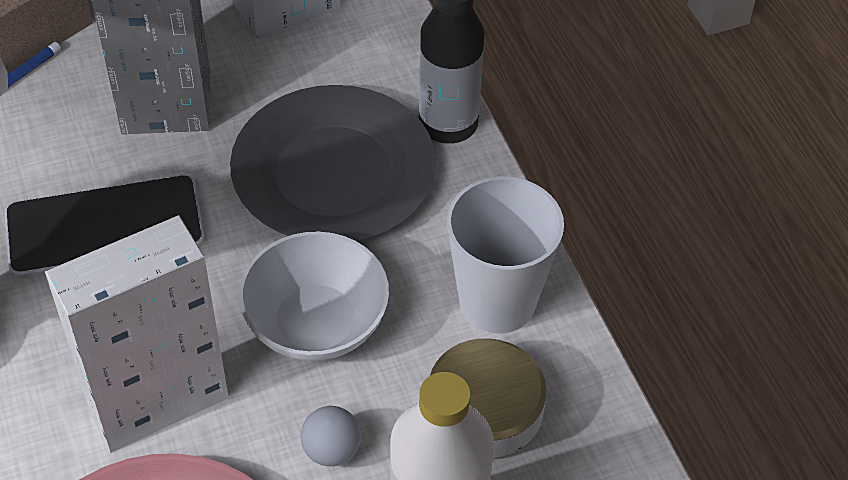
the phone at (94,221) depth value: 1.19 meters.
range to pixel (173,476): 1.05 meters.
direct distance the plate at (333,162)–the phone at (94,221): 0.20 meters.
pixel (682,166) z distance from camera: 2.39 meters.
